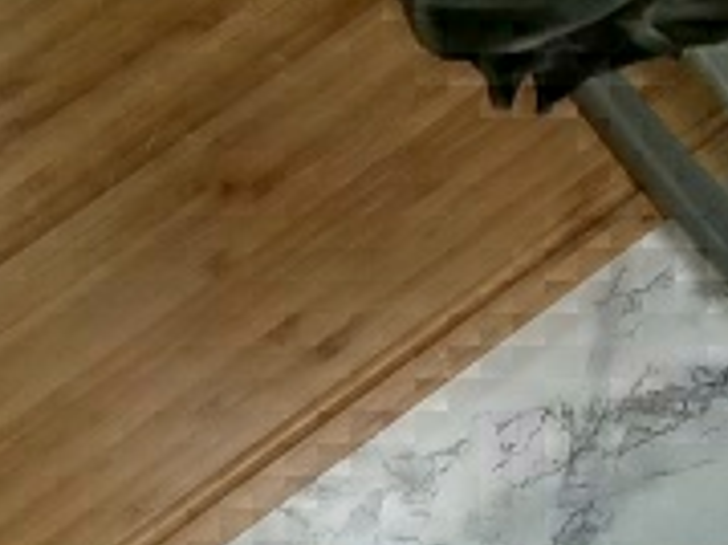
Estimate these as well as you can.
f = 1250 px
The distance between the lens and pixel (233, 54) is 0.486 meters.
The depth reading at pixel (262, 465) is 0.468 meters.
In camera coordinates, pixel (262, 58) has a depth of 0.487 meters.
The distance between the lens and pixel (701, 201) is 0.471 meters.
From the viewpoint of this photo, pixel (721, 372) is 0.500 meters away.
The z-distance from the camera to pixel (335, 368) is 0.474 meters.
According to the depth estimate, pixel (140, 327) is 0.470 meters from the camera.
